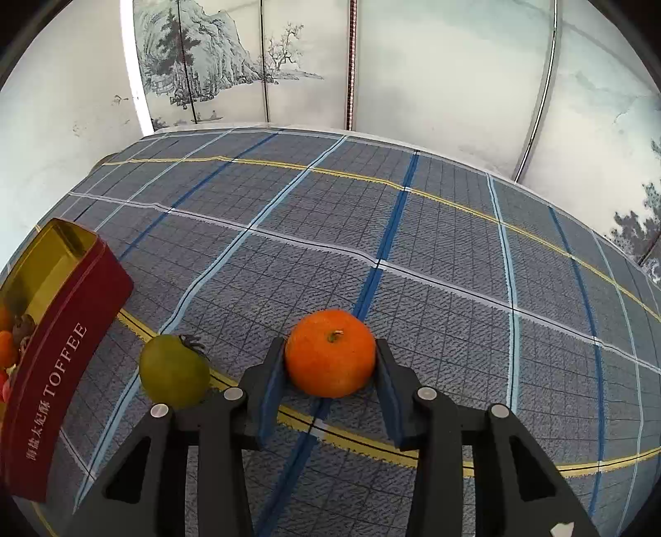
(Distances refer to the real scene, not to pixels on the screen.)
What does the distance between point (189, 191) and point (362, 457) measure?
0.908ft

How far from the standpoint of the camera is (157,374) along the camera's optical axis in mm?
87

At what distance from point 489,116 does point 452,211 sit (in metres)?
0.49

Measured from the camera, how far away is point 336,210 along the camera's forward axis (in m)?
0.20

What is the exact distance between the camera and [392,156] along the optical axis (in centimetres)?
27.9

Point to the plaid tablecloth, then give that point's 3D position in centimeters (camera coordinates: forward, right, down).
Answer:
[413, 231], at (18.8, 6.7, -3.8)

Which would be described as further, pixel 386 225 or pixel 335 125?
pixel 335 125

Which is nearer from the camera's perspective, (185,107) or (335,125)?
(335,125)

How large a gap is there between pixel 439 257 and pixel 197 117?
1.41m

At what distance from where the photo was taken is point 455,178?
0.833 feet

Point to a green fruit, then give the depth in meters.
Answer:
[174,370], 0.089 meters

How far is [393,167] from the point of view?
260mm

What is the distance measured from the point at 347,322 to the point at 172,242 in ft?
0.54

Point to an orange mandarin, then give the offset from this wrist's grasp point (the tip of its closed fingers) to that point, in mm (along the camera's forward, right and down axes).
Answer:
(331, 353), offset (-33, 0, -8)

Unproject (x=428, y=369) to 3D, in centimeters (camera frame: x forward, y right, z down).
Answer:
(12.0, 5.3, 4.7)

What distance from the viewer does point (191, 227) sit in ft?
0.63

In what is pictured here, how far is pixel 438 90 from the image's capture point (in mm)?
445

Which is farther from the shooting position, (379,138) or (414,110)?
(414,110)

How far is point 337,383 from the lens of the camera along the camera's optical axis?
0.10m

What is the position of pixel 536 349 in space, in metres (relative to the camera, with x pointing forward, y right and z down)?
(0.122, 0.139, 0.046)
